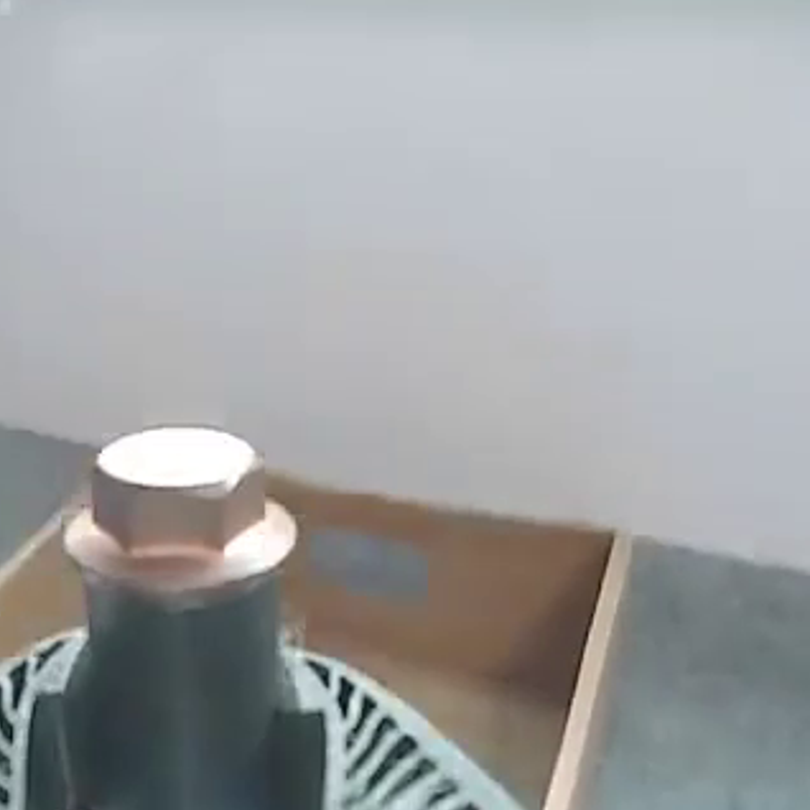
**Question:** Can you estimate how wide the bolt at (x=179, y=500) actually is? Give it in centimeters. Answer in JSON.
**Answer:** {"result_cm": 1.7}

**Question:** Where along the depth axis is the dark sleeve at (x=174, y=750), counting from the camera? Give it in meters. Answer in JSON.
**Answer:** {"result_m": 0.110}

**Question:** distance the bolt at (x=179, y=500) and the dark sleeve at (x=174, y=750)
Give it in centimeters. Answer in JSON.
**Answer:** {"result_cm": 2.4}

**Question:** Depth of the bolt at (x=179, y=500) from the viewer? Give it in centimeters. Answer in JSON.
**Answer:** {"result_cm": 10.7}

